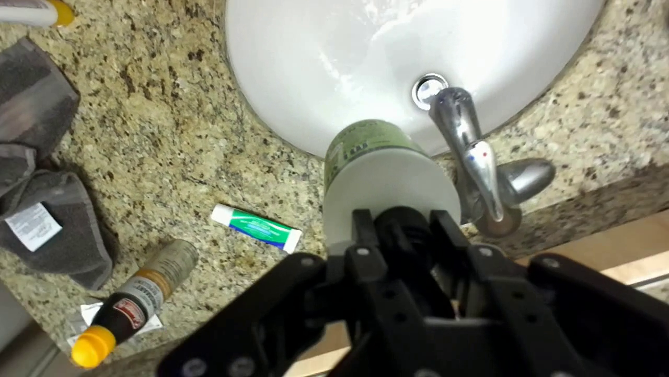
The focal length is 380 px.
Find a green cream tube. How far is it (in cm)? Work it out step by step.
Pixel: (256, 226)
Endpoints: (214, 207), (296, 242)
Apparent size = sqrt((296 - 214)**2 + (242 - 207)**2) = 89 px
Real size ~ 11.6 cm
Depth = focal length * real size / apparent size = 380 * 11.6 / 89 = 49.5 cm
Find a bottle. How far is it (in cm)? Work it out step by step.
Pixel: (133, 302)
Endpoints: (118, 289), (148, 319)
Apparent size = sqrt((148 - 118)**2 + (319 - 289)**2) = 42 px
Real size ~ 4.8 cm
Depth = focal length * real size / apparent size = 380 * 4.8 / 42 = 43.4 cm
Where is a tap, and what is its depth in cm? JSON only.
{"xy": [493, 186], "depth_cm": 33.6}
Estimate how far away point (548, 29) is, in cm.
39.9
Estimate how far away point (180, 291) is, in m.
0.578
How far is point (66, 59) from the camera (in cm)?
47.2
